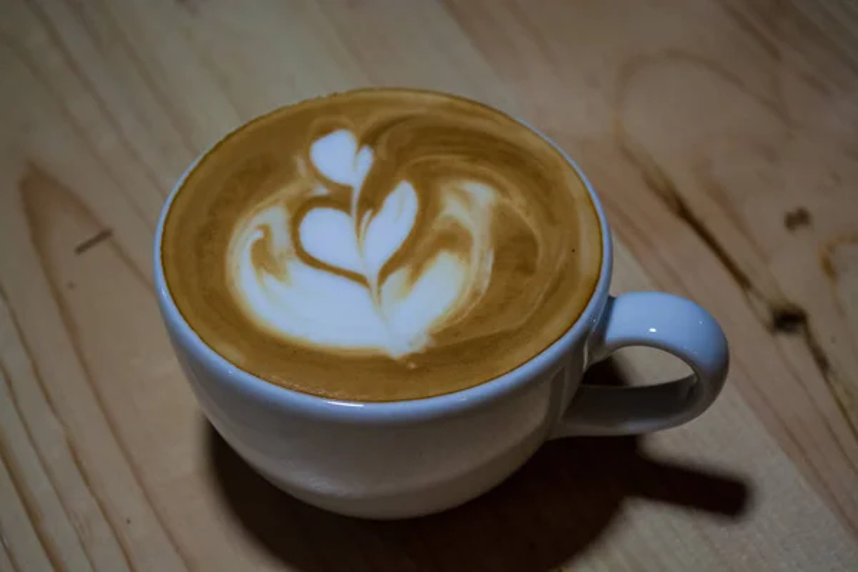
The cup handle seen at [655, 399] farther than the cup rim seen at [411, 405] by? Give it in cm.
4.6cm.
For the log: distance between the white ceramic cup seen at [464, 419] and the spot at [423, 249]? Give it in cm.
4.9cm.
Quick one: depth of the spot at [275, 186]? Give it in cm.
30.5cm.
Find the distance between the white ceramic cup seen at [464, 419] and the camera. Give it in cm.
26.4cm.
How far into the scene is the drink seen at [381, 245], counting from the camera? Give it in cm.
29.9cm.
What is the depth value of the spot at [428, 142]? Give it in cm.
31.8cm.
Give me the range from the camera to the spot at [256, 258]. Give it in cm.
29.2cm.
